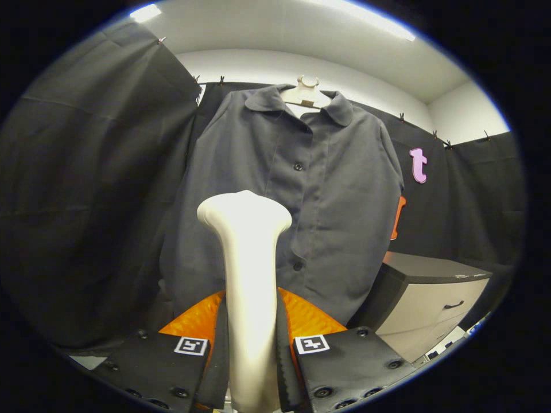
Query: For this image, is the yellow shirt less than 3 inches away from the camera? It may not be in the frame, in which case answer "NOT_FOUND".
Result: NOT_FOUND
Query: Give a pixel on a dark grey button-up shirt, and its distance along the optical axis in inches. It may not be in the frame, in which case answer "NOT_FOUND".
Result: (x=318, y=195), 13.6 inches
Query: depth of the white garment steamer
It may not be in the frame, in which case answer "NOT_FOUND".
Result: The depth at the white garment steamer is 4.5 inches.
